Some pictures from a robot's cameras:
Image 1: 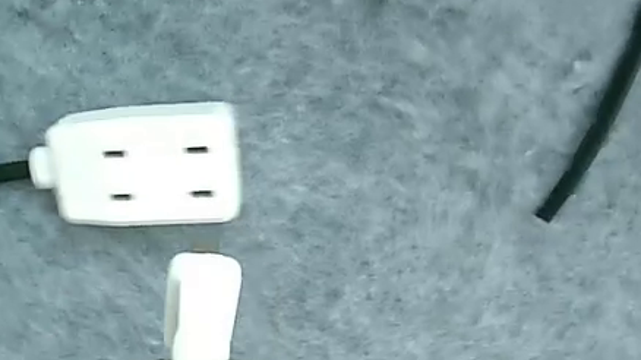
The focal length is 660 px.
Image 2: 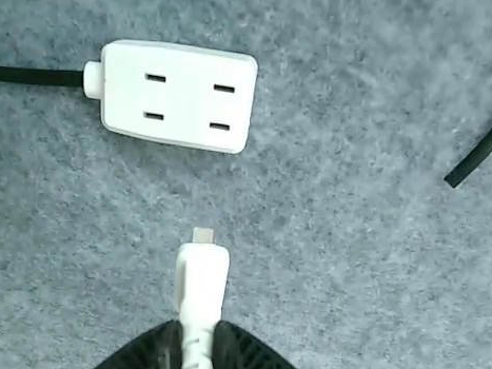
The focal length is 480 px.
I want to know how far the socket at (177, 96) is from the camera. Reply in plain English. Maybe 16.5 cm.
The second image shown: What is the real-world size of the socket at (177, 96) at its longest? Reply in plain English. I'd say 6.1 cm.
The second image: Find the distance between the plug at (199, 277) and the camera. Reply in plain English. 13.4 cm, roughly.
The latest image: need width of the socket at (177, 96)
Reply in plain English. Just about 3.4 cm.
